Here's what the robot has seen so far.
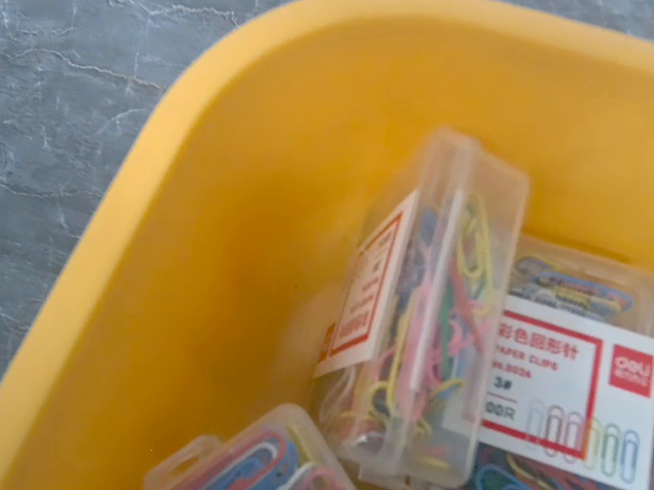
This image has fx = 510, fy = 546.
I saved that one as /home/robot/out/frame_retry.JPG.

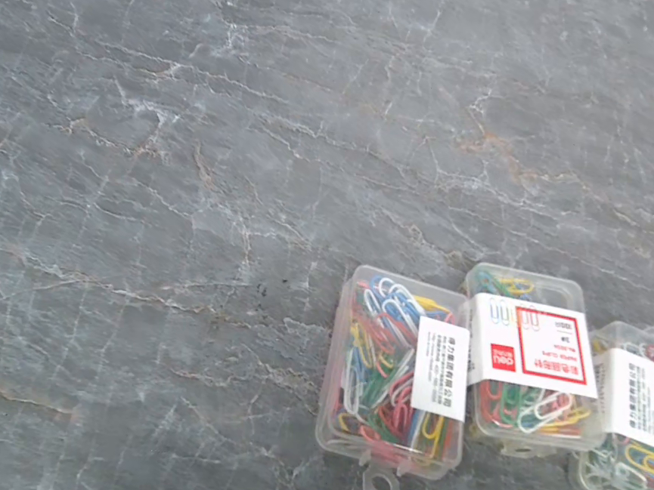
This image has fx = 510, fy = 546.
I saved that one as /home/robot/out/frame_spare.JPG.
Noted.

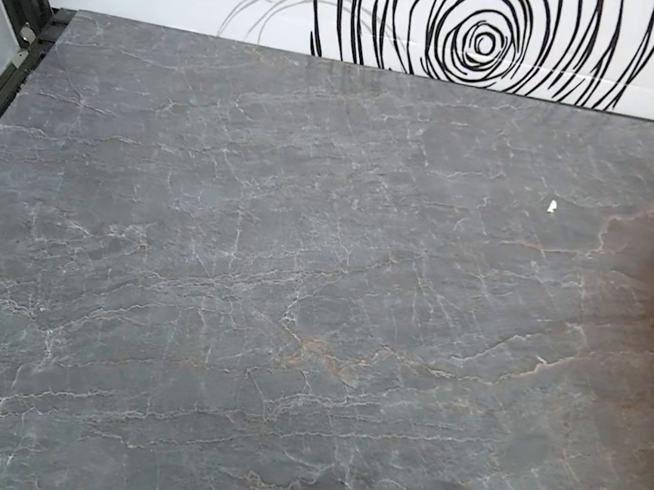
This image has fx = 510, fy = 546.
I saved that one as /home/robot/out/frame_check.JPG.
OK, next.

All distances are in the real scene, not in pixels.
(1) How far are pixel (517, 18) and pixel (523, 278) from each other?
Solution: 25.4 cm.
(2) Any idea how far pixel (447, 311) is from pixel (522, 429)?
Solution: 8.4 cm.
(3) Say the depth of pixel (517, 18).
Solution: 49.8 cm.
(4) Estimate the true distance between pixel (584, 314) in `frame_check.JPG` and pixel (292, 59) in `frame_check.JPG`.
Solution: 32.3 cm.
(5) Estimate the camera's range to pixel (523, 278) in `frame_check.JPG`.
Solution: 36.4 cm.
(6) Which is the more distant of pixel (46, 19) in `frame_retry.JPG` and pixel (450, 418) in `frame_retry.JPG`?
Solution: Pixel (46, 19) in `frame_retry.JPG`.
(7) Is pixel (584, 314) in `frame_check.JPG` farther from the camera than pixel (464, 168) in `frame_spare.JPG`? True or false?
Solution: True.
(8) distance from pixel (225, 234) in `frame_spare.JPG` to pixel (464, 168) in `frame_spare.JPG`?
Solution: 13.5 cm.
